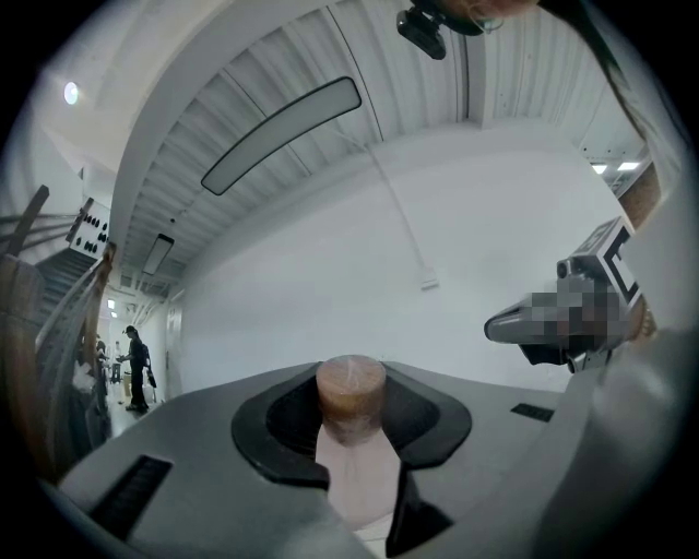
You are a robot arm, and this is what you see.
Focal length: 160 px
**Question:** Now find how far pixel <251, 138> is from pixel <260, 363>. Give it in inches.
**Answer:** Approximately 57.7 inches.

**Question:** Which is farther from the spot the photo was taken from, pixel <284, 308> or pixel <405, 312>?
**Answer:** Pixel <284, 308>.

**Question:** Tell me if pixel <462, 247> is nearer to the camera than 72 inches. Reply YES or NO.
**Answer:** YES.

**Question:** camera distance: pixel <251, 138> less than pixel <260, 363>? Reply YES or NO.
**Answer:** YES.

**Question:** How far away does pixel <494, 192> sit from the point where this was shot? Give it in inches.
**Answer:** Approximately 28.7 inches.

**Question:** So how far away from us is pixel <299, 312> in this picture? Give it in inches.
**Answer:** Approximately 39.4 inches.

